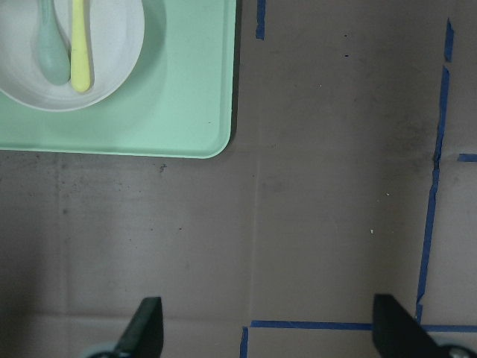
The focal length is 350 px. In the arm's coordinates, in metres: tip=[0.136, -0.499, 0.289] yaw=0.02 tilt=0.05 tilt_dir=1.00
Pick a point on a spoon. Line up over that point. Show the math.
Spoon: at (54, 59)
Where the gripper would land: (245, 210)
Offset right in the image ≈ -0.226 m
Offset up in the image ≈ 0.192 m
Image right, in the arm's axes = (cos(yaw), sin(yaw)) = (cos(0.02), sin(0.02)) = (1.000, 0.020)
Image up, in the arm's axes = (-sin(yaw), cos(yaw)) = (-0.020, 1.000)
Move = offset right * image right + offset up * image up = -0.226 * (1.000, 0.020) + 0.192 * (-0.020, 1.000) = (-0.230, 0.187) m
New position = tip + move = (0.136, -0.499) + (-0.230, 0.187) = (-0.094, -0.312) m
Distance to move = sqrt((-0.230)^2 + 0.187^2) = 0.296 m
Lined up before the move (within 0.02 m)? 0.296 >= 0.02, so no
